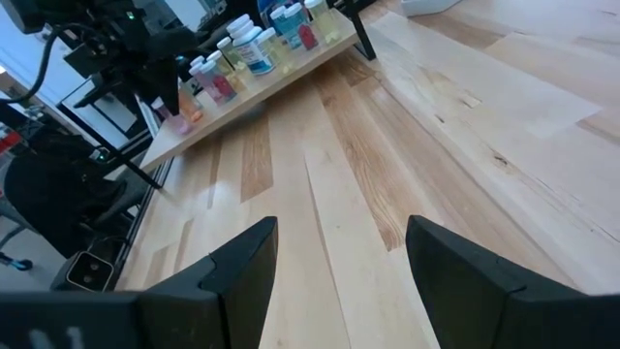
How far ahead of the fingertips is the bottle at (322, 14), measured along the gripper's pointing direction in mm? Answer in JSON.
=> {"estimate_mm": 378}
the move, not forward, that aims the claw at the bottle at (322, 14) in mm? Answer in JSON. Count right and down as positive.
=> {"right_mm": -1, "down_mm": -114}
